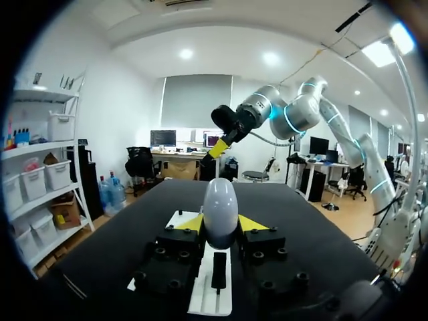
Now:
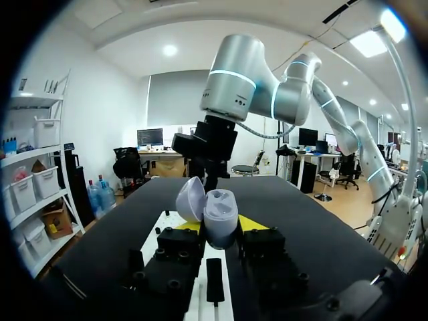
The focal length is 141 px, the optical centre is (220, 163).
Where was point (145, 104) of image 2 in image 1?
[159, 105]
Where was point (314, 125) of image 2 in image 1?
[325, 134]
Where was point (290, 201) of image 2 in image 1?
[294, 209]
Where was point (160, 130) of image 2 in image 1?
[174, 131]
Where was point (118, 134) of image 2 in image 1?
[131, 133]
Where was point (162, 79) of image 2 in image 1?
[178, 81]
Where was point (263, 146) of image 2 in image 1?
[274, 153]
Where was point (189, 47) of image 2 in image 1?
[204, 51]
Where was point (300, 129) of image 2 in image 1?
[311, 138]
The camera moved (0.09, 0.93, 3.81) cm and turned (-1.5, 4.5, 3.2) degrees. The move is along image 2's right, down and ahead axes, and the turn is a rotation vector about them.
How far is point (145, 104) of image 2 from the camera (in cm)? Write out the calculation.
In image 1: (159, 105)
Lens distortion: too large to triangulate
Depth by eye ≈ 265.8 cm
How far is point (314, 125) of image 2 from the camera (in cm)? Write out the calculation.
In image 1: (325, 134)
Lens distortion: too large to triangulate
Depth by eye ≈ 281.4 cm
